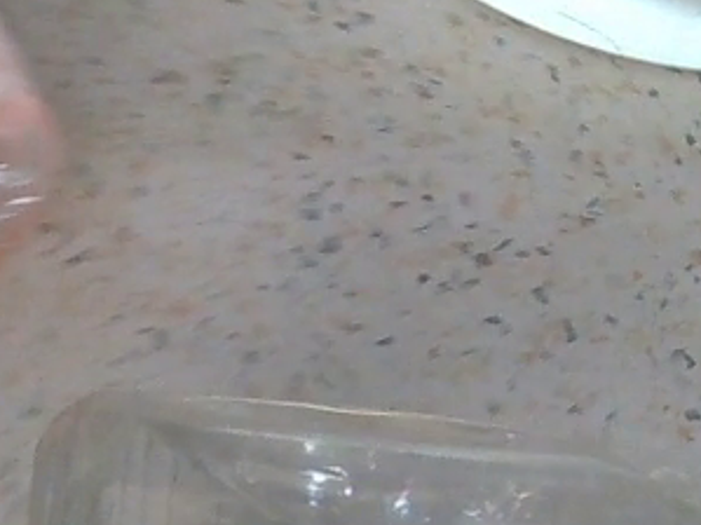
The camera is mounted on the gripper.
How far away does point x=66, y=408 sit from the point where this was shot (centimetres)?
17.0

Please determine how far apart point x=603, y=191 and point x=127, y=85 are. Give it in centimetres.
9.4

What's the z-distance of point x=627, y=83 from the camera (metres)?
0.182

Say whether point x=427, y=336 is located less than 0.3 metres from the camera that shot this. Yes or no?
yes

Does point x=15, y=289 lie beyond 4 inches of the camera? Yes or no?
yes

